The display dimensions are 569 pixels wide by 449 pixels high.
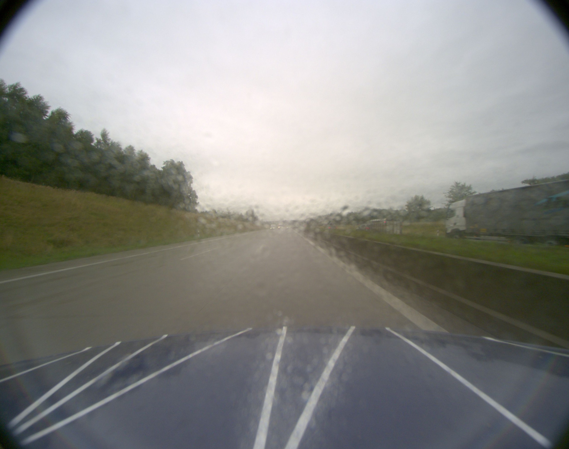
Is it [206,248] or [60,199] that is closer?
[206,248]

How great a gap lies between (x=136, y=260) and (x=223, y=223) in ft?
169

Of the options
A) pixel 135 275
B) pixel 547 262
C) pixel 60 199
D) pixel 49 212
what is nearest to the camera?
pixel 547 262

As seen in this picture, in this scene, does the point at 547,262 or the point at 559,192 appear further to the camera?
the point at 559,192

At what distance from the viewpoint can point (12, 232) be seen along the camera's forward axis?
42.5ft

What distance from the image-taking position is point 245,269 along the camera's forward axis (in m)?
7.77

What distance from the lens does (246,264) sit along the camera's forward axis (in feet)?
28.4

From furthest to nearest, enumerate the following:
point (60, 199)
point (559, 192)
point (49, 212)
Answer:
point (60, 199) > point (49, 212) > point (559, 192)

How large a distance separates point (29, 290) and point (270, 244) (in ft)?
40.9

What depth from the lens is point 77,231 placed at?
54.9 ft

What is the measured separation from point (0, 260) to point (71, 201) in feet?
46.7

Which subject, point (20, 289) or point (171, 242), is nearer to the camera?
point (20, 289)

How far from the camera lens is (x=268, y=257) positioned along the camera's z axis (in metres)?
10.3

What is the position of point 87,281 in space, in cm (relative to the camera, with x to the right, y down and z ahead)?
(-663, 183, 668)

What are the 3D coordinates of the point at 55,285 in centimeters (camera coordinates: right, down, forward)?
(-741, 188, 644)

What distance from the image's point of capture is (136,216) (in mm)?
26517

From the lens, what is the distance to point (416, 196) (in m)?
64.3

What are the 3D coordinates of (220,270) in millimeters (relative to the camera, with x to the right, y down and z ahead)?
(-2509, 1672, 7674)

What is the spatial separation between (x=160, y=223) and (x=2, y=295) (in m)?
26.8

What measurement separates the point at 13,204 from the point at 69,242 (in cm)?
710

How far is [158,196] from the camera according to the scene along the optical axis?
54.3 metres

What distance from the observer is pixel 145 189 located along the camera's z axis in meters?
45.5

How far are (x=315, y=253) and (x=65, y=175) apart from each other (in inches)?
1596
